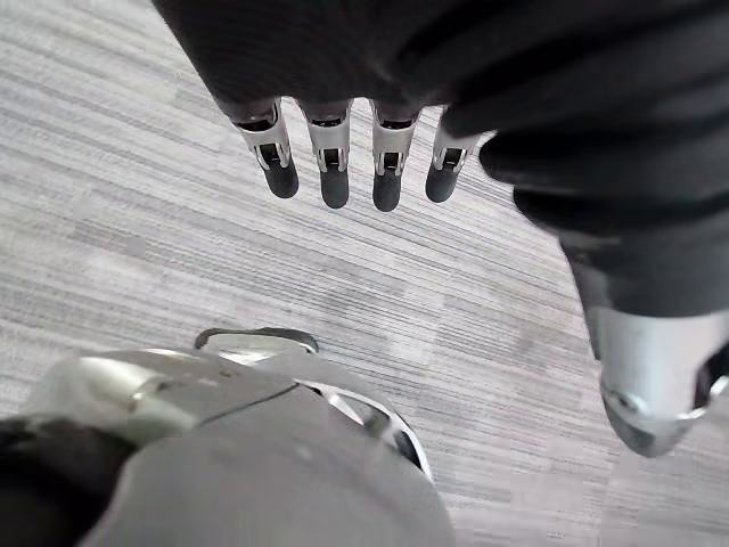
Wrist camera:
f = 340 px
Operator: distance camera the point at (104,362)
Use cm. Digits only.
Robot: 12.1
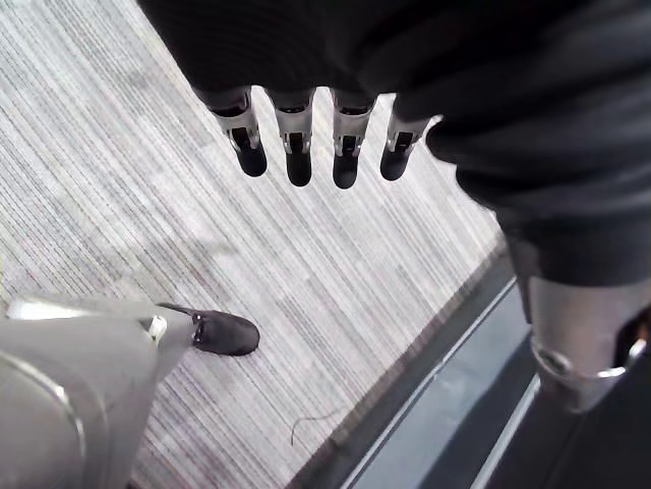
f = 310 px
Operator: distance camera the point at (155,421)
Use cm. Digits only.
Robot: 48.9
